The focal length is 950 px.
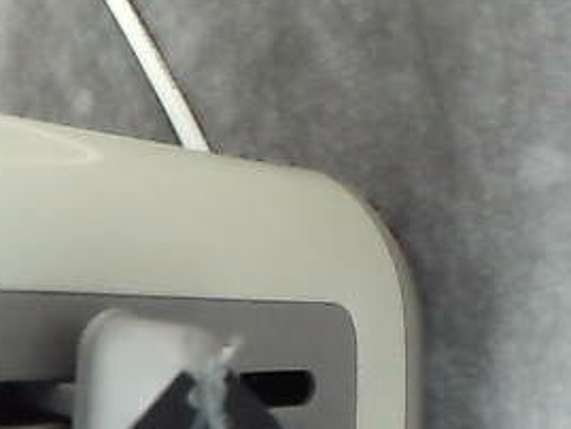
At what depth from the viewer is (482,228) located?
0.242 metres

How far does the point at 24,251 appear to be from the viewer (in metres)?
0.150

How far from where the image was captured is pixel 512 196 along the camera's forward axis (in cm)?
23.8

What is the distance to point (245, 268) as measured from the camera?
18.8 cm

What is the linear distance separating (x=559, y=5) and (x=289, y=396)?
11.5 cm

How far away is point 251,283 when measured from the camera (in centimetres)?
18.7

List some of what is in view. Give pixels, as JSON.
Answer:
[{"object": "button", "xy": [149, 385]}]

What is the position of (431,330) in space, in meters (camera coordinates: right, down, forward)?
(0.037, 0.030, 0.249)

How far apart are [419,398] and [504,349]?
0.024m

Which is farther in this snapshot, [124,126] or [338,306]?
[124,126]

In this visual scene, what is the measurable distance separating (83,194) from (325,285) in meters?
0.061

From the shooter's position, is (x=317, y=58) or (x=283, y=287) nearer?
(x=283, y=287)

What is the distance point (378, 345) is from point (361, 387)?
11 mm

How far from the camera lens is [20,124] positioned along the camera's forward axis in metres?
0.175

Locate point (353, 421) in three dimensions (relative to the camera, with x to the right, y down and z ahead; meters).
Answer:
(0.015, 0.045, 0.209)

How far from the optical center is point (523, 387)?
232 millimetres

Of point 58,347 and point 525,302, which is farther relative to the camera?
point 525,302

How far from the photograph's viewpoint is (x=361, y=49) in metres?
0.271
